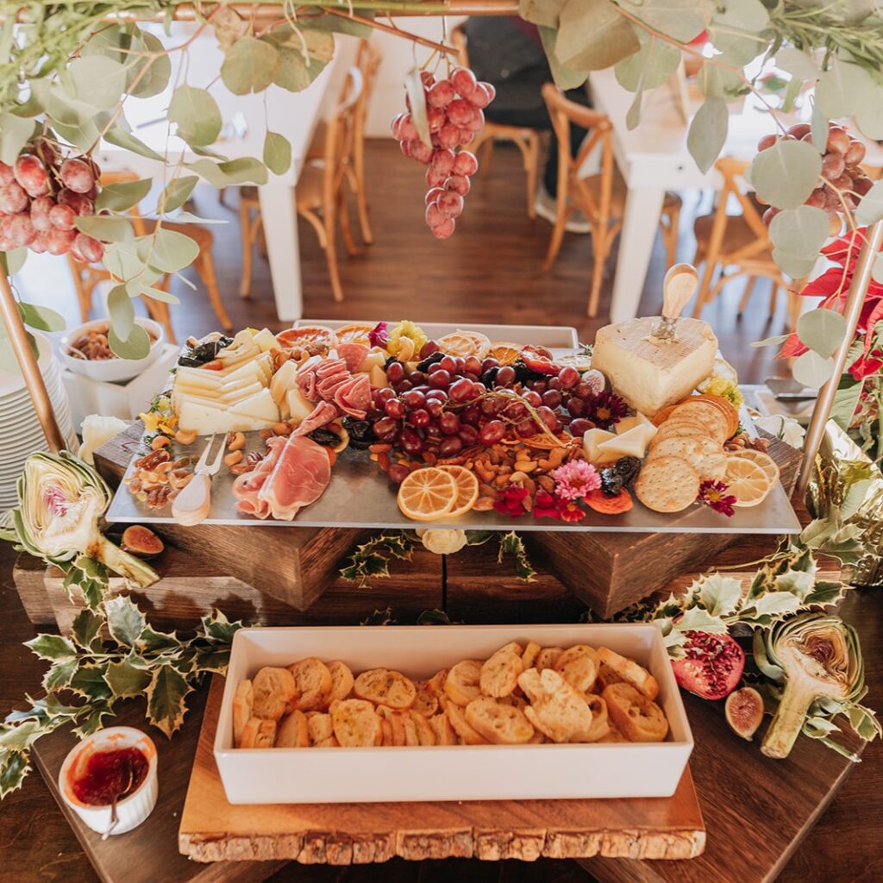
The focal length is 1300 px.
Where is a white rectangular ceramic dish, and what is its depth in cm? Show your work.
Position in the image: (447, 761)
Edges: (218, 723), (688, 729)
Size in the image = sqrt((688 - 218)^2 + (729 - 723)^2) = 470 px
Real size ≈ 36.8 cm
Distance from the camera = focal length * real size / size in the image = 1300 * 36.8 / 470 = 101.8 cm
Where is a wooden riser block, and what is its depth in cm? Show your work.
Position in the image: (429, 824)
Edges: (182, 817), (704, 836)
Size in the image = sqrt((704 - 182)^2 + (836 - 817)^2) = 522 px
Real size ≈ 40.9 cm
Distance from the camera = focal length * real size / size in the image = 1300 * 40.9 / 522 = 101.9 cm
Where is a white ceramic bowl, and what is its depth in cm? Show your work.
Position in the image: (129, 804)
Edges: (111, 833), (112, 727)
Size in the image = sqrt((112 - 111)^2 + (833 - 727)^2) = 106 px
Real size ≈ 8.5 cm
Distance from the camera = focal length * real size / size in the image = 1300 * 8.5 / 106 = 104.2 cm
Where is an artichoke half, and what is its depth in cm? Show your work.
Position in the image: (69, 516)
Edges: (25, 462), (140, 585)
Size in the image = sqrt((140 - 25)^2 + (585 - 462)^2) = 168 px
Real size ≈ 14.8 cm
Distance from the camera = focal length * real size / size in the image = 1300 * 14.8 / 168 = 114.5 cm
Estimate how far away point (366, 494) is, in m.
1.101
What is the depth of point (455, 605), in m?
1.192
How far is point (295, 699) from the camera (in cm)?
106.2
